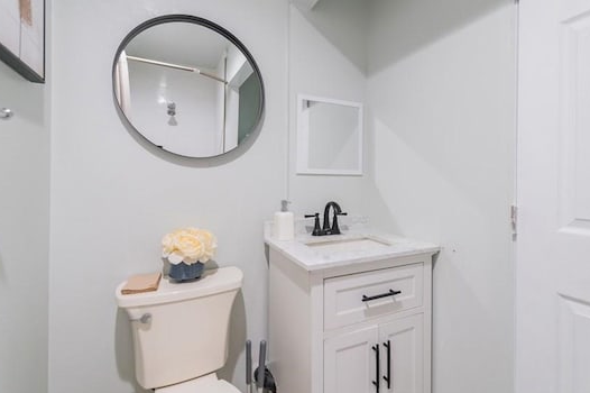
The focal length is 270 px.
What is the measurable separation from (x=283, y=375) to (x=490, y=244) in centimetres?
106

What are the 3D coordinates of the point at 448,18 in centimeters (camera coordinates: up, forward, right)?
(80, 116, 69)

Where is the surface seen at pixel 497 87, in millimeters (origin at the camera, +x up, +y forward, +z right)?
(417, 986, 774)

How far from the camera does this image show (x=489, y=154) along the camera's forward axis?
1.02 meters

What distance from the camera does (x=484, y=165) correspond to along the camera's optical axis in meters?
1.04

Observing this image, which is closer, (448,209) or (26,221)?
(26,221)

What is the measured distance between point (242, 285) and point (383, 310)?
0.71 m

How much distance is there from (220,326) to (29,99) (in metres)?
1.09

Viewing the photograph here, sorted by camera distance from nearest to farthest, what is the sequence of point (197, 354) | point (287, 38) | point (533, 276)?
point (533, 276) → point (197, 354) → point (287, 38)

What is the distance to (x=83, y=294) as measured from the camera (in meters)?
1.21

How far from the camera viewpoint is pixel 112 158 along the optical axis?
1220 mm

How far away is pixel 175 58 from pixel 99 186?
666mm

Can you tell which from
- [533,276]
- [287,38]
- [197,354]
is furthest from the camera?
[287,38]

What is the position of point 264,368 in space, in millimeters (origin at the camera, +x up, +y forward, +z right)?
(-754, 1244, -129)

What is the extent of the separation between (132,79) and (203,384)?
4.31 feet

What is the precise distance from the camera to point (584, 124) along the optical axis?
77 centimetres

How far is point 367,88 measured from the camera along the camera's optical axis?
5.53 ft

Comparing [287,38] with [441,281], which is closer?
[441,281]

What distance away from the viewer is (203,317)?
3.84ft

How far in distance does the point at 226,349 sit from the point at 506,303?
3.72 feet

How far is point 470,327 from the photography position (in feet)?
3.61

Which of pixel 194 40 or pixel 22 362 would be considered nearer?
pixel 22 362

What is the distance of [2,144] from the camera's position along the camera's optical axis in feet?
2.64
